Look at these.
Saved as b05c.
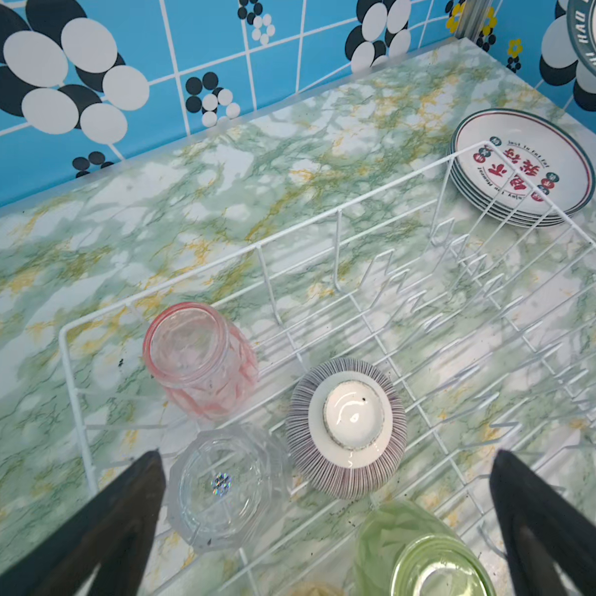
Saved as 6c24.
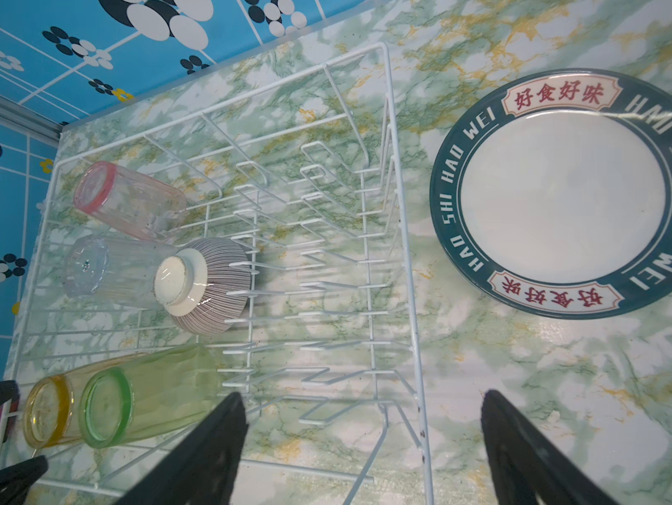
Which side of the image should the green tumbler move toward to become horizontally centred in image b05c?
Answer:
left
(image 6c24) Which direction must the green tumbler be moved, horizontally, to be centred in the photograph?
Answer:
right
